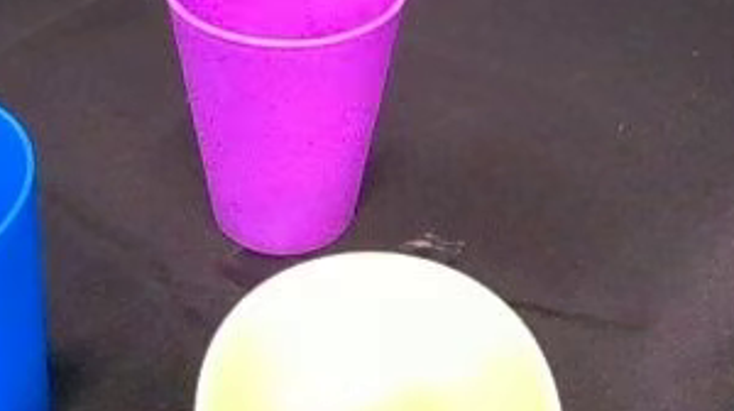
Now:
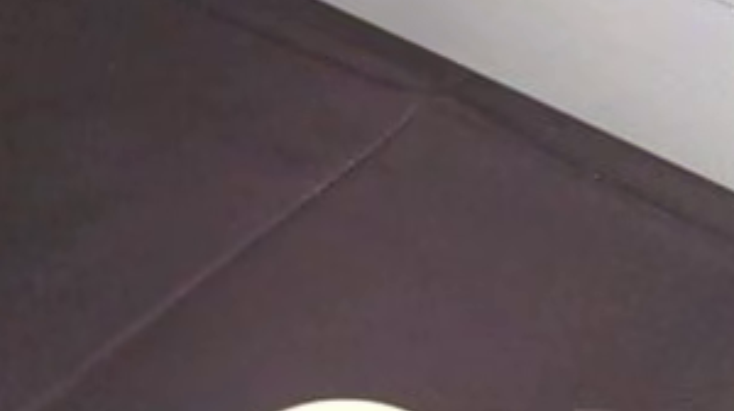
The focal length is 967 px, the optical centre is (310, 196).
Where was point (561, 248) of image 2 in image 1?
out of view
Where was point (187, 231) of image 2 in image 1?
out of view
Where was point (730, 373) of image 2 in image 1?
[647, 9]
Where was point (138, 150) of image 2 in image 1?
out of view
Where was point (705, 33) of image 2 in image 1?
out of view
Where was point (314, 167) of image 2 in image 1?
out of view
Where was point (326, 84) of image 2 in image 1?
out of view
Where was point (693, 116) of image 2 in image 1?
out of view
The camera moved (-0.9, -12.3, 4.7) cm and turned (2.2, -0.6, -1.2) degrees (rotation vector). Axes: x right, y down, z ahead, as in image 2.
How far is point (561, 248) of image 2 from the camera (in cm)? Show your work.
In image 1: out of view, so can't triangulate
Depth by eye ≈ 39.7 cm
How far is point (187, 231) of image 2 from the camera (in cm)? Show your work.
In image 1: out of view, so can't triangulate
Depth by eye ≈ 39.7 cm
